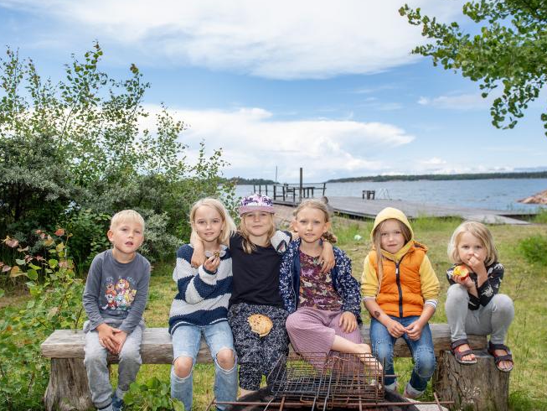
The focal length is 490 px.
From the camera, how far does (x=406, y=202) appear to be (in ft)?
98.9

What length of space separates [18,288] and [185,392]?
5653mm

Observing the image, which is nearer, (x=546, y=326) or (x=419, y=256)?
(x=419, y=256)

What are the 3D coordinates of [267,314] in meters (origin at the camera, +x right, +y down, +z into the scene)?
(-0.04, 0.79, 3.51)

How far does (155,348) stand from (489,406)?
7.87ft

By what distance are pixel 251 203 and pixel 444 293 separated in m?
5.52

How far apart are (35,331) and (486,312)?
3.36 metres

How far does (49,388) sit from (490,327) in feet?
10.5

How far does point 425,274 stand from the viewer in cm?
358

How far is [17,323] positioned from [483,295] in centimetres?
344

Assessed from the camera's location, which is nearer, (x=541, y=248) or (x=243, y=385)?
(x=243, y=385)

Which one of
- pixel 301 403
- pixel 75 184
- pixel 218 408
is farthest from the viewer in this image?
pixel 75 184

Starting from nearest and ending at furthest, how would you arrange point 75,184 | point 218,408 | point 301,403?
point 301,403 < point 218,408 < point 75,184

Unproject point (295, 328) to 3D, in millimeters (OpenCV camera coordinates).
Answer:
(148, 836, 3334)

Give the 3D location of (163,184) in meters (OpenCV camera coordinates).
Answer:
(-2.23, -0.43, 9.95)

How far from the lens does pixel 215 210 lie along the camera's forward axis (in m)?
3.60

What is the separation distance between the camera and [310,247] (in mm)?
3690

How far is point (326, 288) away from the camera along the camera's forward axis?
3.60 meters

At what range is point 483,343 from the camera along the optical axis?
140 inches

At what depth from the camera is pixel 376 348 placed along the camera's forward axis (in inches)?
134

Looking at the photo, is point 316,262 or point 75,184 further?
point 75,184

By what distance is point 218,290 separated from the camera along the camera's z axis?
11.8 feet

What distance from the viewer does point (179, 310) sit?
353 cm
